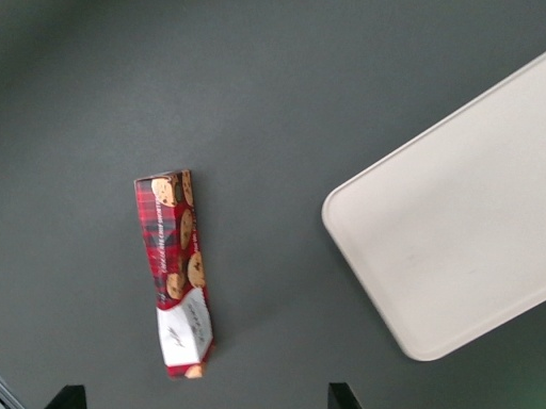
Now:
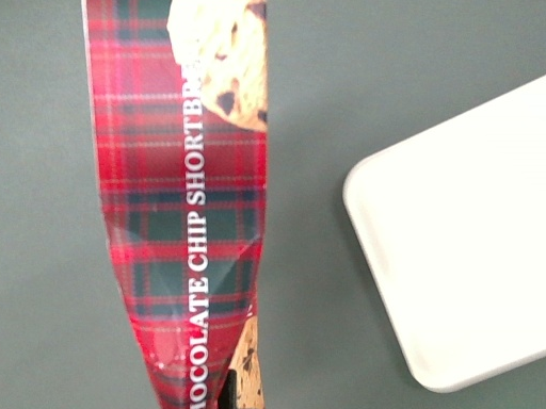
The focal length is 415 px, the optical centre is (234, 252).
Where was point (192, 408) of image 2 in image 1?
moved
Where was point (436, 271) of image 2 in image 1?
[407, 269]
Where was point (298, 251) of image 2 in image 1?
[296, 267]
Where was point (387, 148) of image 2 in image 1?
[351, 182]
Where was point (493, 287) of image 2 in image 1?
[456, 277]
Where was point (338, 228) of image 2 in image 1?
[324, 246]
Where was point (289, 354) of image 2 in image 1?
[302, 348]
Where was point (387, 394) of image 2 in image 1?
[387, 374]
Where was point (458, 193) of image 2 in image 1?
[412, 208]
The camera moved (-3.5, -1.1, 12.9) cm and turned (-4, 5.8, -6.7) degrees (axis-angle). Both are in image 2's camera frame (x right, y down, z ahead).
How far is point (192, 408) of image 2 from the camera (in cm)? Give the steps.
Same point in image 1: it moved, so can't triangulate
Depth by eye ~ 10.4 cm
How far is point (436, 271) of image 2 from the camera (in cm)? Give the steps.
Same point in image 1: (407, 269)
Lens distortion: small
Without the rotation = (407, 269) rotated by (4, -5.8, 6.7) degrees = (358, 257)
Disparity in x = 358 - 436 = -78 px
Pixels from centre = 358 - 234 = 124 px
Depth = (focal length * move right - pixels from centre * move ahead) / disparity = (415 * (-3.5) - 124 * 12.9) / (-78) = (-1452.5 - 1599.6) / (-78) = -3052.1 / (-78) = 39.1 cm
